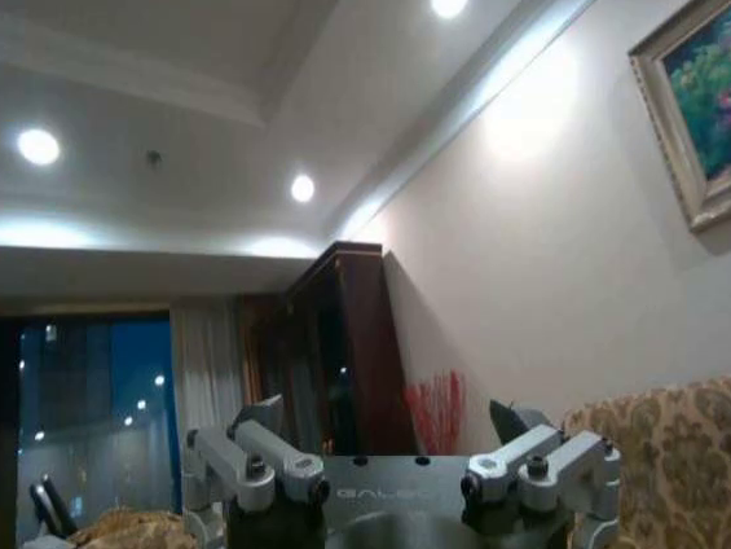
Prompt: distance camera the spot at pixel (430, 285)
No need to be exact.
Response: 291 cm

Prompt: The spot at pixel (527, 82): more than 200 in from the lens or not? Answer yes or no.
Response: no

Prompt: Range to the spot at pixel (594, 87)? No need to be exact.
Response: 205 cm

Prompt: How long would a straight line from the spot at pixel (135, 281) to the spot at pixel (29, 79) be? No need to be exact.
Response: 158 cm

